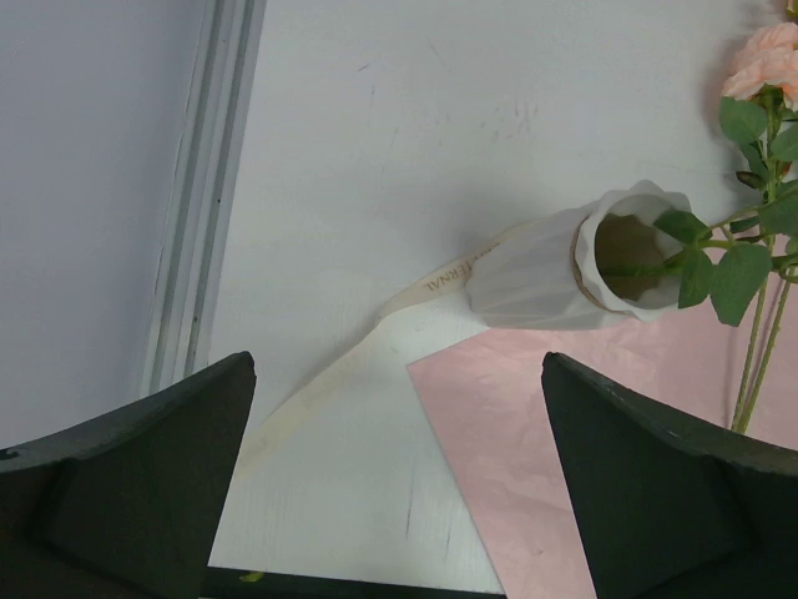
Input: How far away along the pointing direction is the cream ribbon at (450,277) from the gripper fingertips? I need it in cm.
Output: 24.2 cm in the pointing direction.
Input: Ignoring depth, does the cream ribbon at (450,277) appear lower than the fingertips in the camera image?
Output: No.
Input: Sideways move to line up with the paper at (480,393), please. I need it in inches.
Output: It comes to 3.1 in right.
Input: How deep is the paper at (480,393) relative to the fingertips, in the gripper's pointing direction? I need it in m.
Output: Roughly 0.153 m ahead of the tips.
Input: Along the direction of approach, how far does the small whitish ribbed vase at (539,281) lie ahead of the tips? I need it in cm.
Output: 11.8 cm along the approach axis.
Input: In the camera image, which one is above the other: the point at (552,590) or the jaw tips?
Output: The jaw tips appear above the point at (552,590) in the camera image.
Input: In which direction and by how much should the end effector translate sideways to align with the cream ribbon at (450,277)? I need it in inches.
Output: I'd say 1.9 in right.
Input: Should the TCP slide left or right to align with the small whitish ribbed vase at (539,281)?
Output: Right, I think.
